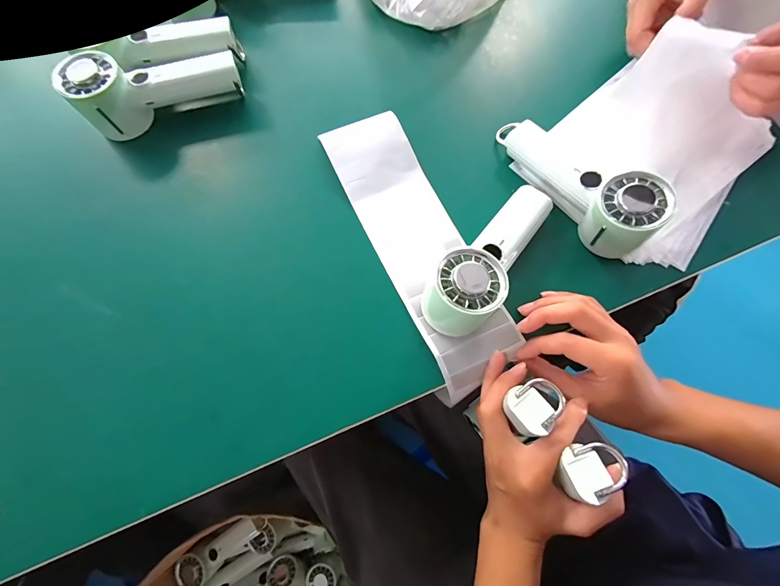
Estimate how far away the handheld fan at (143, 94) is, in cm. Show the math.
Edges: (56, 92), (243, 90)
Physical size ≈ 21.3 cm
Size in pixels = √((243 − 56)² + (92 − 90)²) = 187 px
Focal length ≈ 340 px
Distance = focal length × physical size / size in pixels = 340 × 21.3 / 187 = 38.7 cm
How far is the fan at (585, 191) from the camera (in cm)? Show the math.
Edges: (495, 137), (672, 214)
Physical size ≈ 20.0 cm
Size in pixels = √((672 − 495)² + (214 − 137)²) = 193 px
Distance = focal length × physical size / size in pixels = 340 × 20.0 / 193 = 35.2 cm
